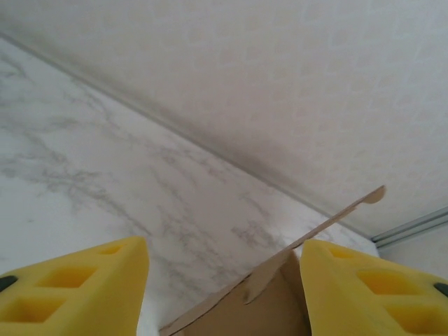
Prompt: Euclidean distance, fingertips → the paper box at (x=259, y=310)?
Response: roughly 43.4 cm

